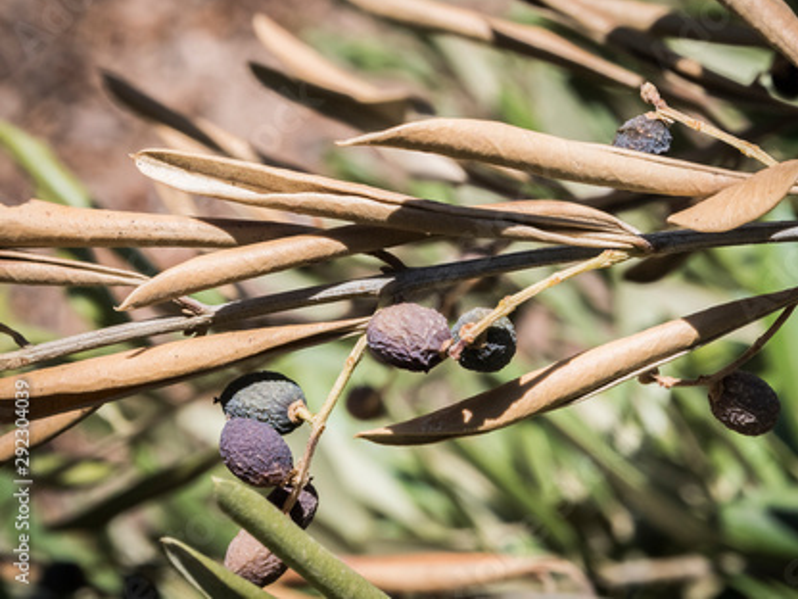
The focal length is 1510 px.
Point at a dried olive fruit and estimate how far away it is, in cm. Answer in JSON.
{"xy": [263, 400], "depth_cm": 20.0}
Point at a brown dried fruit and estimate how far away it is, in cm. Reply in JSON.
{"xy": [409, 336], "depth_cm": 18.7}
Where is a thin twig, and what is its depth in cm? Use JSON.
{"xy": [323, 421], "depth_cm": 18.9}
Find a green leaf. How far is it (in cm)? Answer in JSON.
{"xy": [292, 544], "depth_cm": 18.4}
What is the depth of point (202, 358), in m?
0.193
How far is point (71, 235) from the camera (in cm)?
18.9
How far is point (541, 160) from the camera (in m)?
0.183
